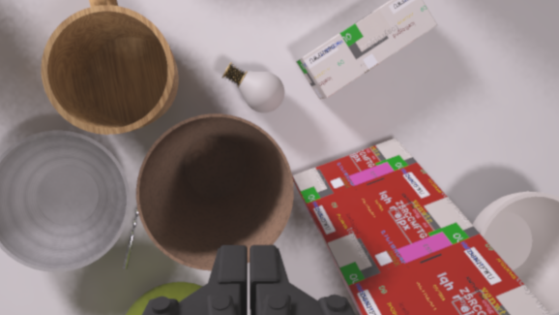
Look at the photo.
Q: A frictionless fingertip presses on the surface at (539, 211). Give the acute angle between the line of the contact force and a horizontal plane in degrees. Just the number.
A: 36
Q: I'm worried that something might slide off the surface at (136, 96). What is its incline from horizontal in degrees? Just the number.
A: 0
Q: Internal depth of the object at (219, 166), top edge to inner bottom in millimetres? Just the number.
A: 112
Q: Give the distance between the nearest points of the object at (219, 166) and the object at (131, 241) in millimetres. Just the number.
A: 31
